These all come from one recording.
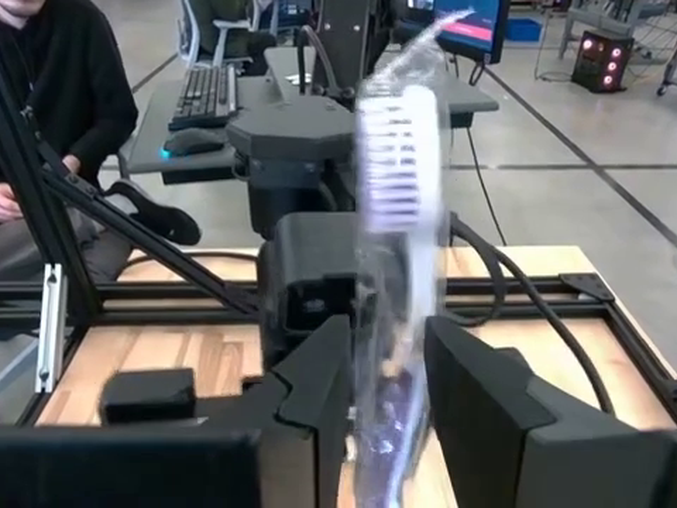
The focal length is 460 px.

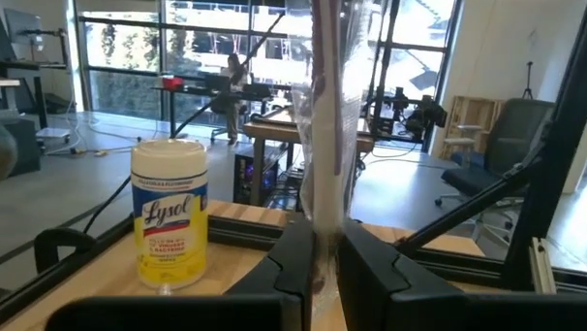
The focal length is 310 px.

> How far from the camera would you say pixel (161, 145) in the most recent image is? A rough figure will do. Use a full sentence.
Relative to the camera, pixel (161, 145) in the most recent image sits at a depth of 0.46 metres.
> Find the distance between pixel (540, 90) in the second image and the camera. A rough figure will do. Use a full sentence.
Relative to the camera, pixel (540, 90) in the second image sits at a depth of 3.83 metres.
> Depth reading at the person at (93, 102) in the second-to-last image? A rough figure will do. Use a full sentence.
The photo places the person at (93, 102) in the second-to-last image at a depth of 1.18 metres.
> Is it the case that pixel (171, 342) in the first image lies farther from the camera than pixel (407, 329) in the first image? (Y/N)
Y
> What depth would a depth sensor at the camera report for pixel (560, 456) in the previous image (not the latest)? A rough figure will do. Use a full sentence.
The estimated depth of pixel (560, 456) in the previous image (not the latest) from the camera is 0.05 metres.
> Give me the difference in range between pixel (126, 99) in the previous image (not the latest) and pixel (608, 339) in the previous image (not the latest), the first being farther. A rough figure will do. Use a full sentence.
Taking pixel (608, 339) in the previous image (not the latest) as the reference, pixel (126, 99) in the previous image (not the latest) is farther away by 0.59 metres.
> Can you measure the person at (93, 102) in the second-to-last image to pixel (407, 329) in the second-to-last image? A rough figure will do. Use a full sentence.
Between the person at (93, 102) in the second-to-last image and pixel (407, 329) in the second-to-last image, the distance is 1.31 metres.
